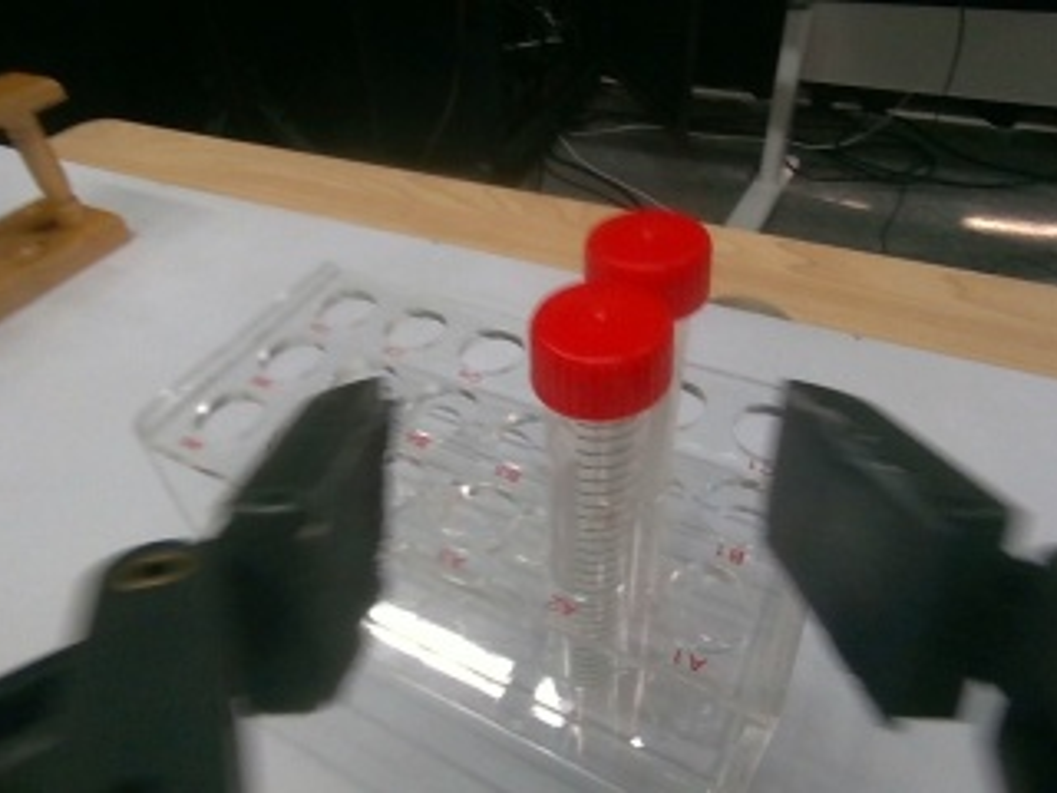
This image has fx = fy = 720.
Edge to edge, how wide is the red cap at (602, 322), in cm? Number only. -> 1.9
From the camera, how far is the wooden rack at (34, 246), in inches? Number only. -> 14.4
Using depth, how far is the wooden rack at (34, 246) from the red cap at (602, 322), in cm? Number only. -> 37.2
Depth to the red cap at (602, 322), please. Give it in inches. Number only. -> 4.0
